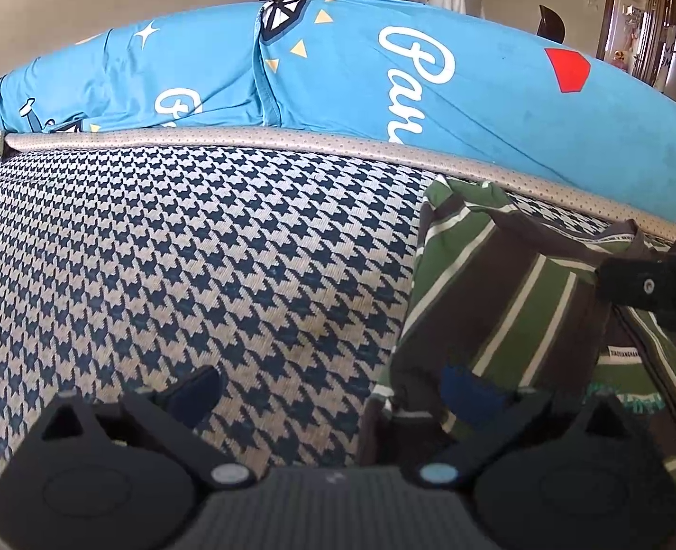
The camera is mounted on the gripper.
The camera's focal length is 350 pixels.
Query: Can you tell how far the houndstooth mattress located at (160, 268) is from the camera?
[a] 38.2 cm
[b] 23.8 cm
Result: b
Query: Can you tell how far the surface at (516, 63) is from the camera?
[a] 53.0 cm
[b] 28.8 cm
[c] 15.6 cm
[d] 8.5 cm
Result: b
Query: Can you tell how far the surface at (211, 110) is from the camera?
[a] 68.4 cm
[b] 38.1 cm
[c] 21.3 cm
Result: b
Query: Can you tell how far the surface at (248, 504) is from the camera?
[a] 4.9 cm
[b] 3.5 cm
[c] 2.5 cm
Result: a
